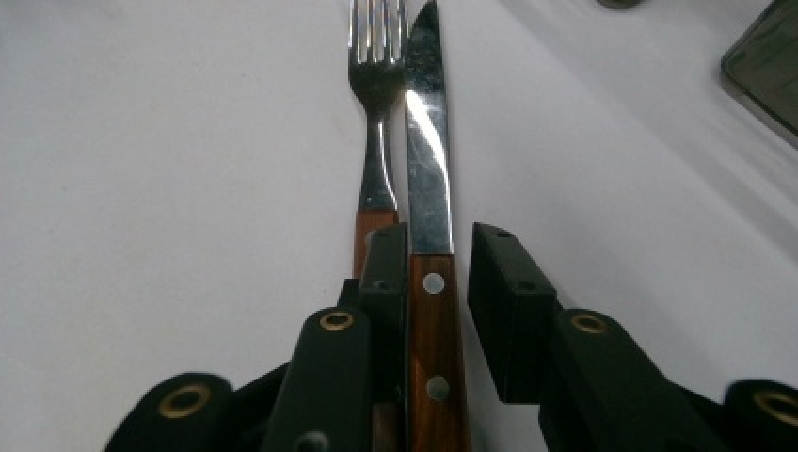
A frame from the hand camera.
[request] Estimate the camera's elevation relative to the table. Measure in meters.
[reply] 0.121 meters
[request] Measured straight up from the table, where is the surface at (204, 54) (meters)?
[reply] 0.000 meters
